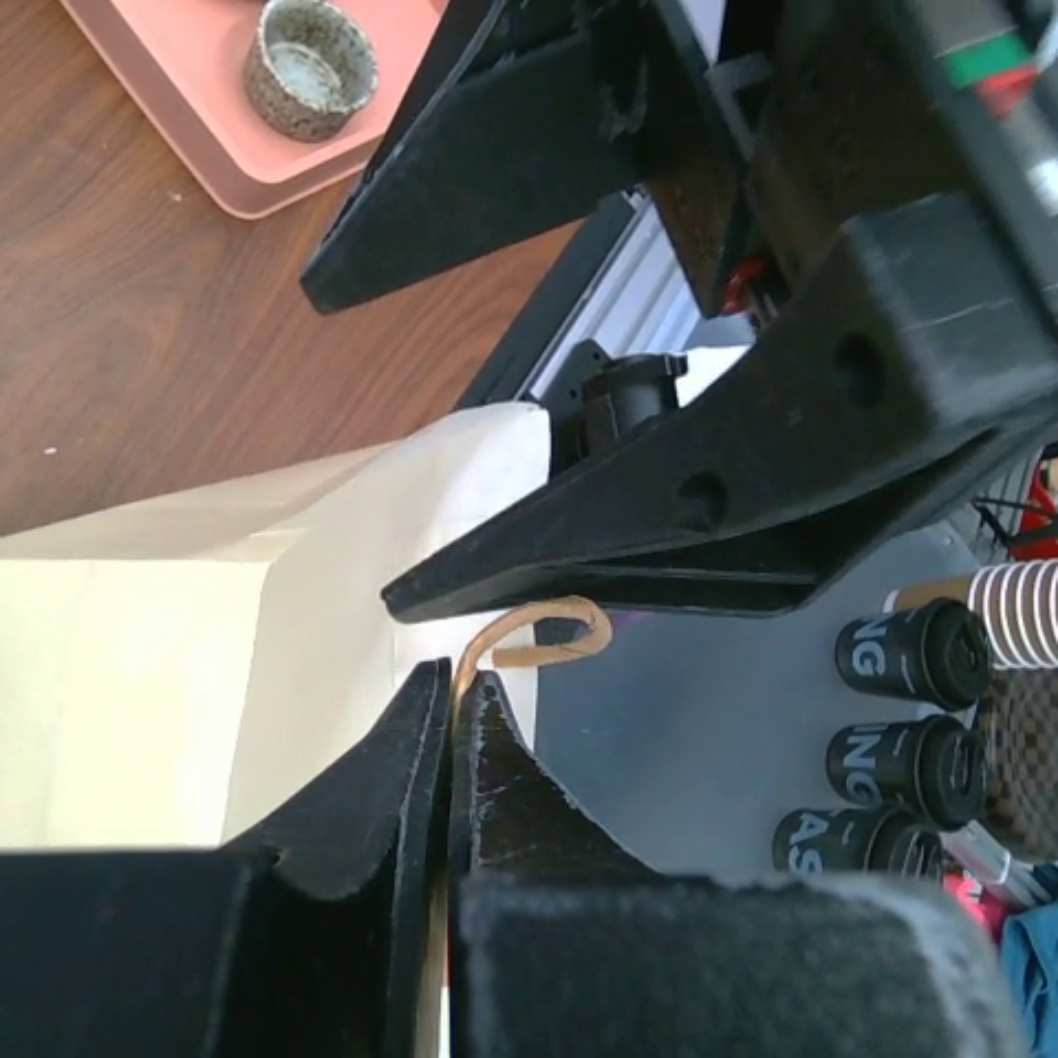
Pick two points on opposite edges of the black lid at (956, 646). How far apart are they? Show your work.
Physical span ≈ 8.6 cm
Opposite edges: (956, 600), (956, 708)
Span in pixels = 708 - 600 = 108 px
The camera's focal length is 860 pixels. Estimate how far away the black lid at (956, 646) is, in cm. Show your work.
Depth = focal length · physical span / span in pixels = 860 · 8.6 / 108 = 68.5 cm
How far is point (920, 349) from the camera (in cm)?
7.9
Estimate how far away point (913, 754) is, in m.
0.660
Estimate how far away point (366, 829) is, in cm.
7.8
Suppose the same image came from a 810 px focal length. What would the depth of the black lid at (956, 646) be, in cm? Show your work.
Depth = focal length · physical span / span in pixels = 810 · 8.6 / 108 = 64.5 cm
